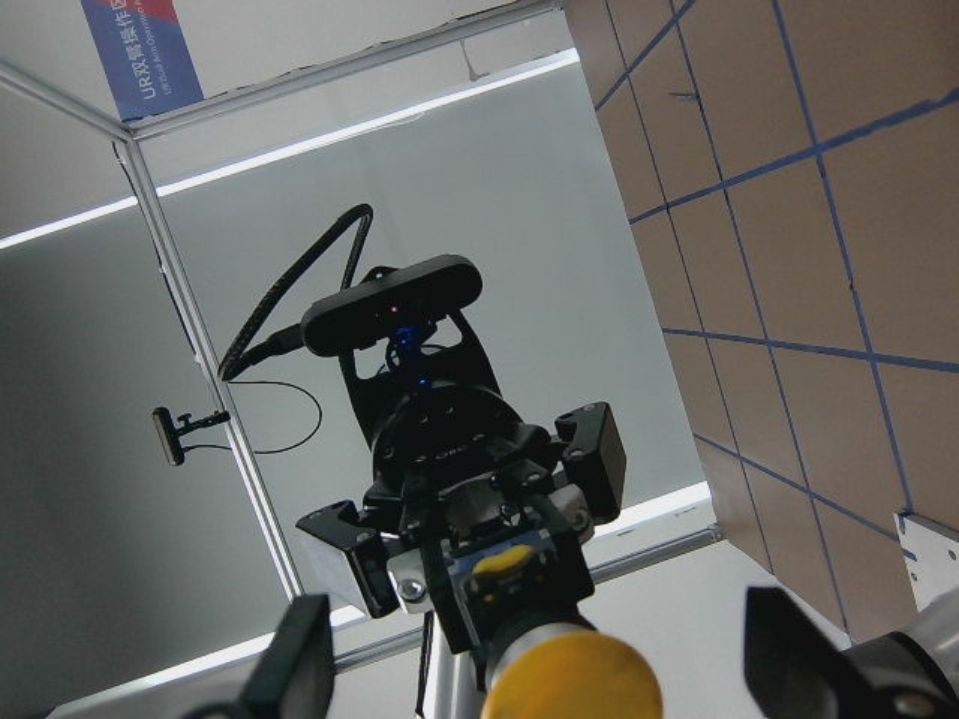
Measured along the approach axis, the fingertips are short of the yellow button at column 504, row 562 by 2.1 cm.
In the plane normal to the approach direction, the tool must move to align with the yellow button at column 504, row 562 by 0.6 cm to the left and 0.3 cm up.
